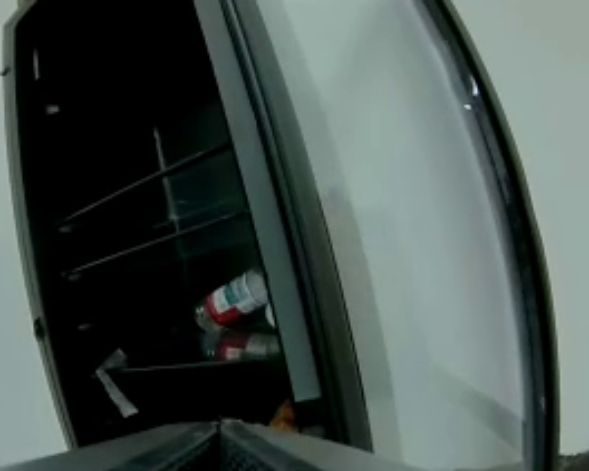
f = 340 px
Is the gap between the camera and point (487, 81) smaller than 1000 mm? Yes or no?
Yes.
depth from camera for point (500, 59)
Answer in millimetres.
413 mm from the camera.
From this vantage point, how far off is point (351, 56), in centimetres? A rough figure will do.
Depth: 49 cm.
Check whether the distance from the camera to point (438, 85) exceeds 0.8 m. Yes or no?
No.
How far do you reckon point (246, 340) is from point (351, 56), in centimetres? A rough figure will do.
About 47 cm, straight-line.
